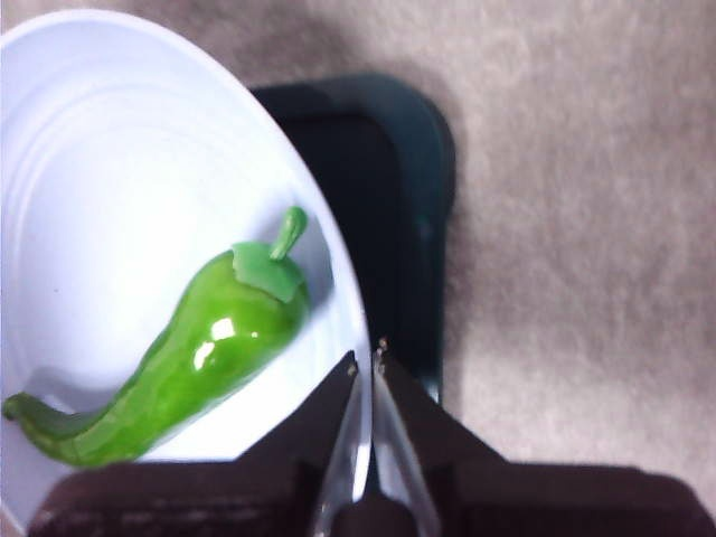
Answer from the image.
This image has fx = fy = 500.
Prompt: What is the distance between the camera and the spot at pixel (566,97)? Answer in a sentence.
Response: The camera is separated from the spot at pixel (566,97) by 119 millimeters.

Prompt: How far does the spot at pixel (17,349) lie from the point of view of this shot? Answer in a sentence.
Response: Along the camera's viewing axis, the spot at pixel (17,349) is 200 millimeters out.

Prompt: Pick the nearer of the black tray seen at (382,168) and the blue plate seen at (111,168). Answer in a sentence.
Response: Of the two, the black tray seen at (382,168) and the blue plate seen at (111,168), the one nearest the camera is the black tray.

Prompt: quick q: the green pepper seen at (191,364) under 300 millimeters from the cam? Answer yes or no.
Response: Yes

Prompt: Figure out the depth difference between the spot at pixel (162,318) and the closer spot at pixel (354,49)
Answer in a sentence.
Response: The distance from the camera to the spot at pixel (162,318) exceeds that to the spot at pixel (354,49) by 35 millimeters.

